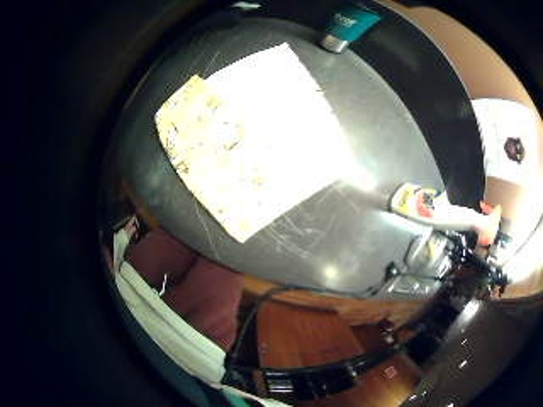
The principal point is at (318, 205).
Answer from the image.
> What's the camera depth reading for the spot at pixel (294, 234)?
29.9 cm.
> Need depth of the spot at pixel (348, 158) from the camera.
31.1 cm.
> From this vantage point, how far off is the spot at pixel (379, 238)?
38.9 cm.
